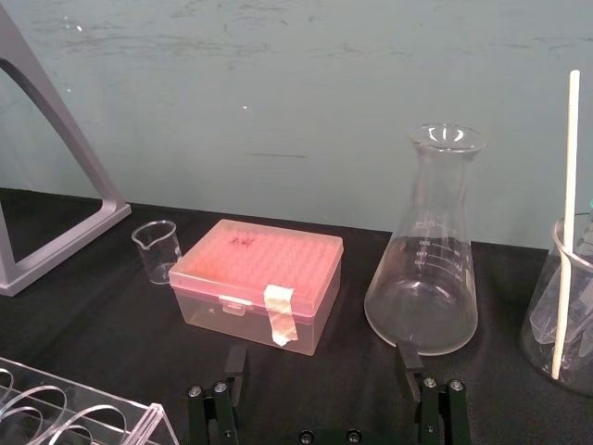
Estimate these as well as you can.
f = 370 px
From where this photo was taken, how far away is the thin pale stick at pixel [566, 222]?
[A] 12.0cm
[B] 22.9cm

[B] 22.9cm

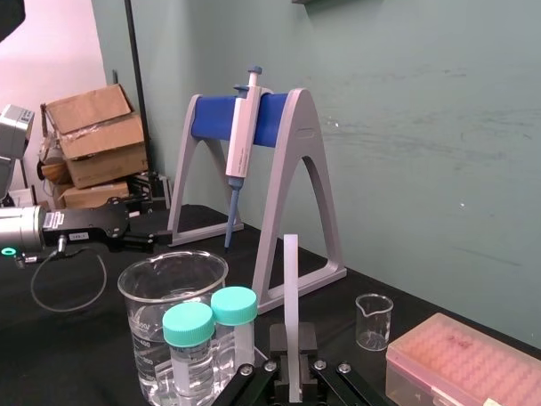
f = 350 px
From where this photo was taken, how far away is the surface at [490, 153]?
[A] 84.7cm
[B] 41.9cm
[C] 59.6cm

[C] 59.6cm

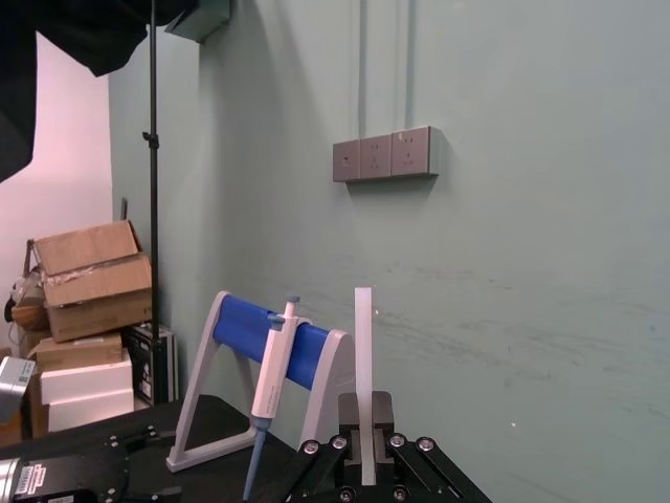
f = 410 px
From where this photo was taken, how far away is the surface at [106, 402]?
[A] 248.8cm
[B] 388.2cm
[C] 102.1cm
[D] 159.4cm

[D] 159.4cm

